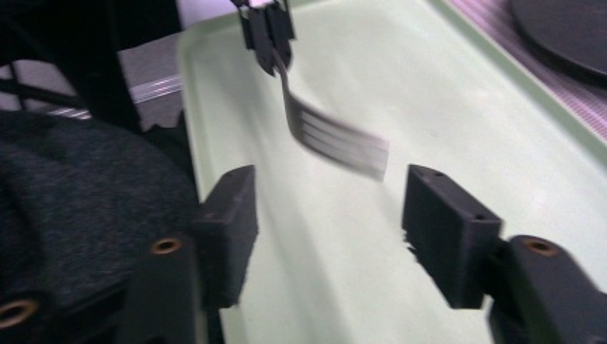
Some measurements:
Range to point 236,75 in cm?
29.0 cm
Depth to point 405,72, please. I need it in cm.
27.3 cm
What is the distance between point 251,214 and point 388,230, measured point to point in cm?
13.2 cm
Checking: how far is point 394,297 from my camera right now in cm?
18.0 cm
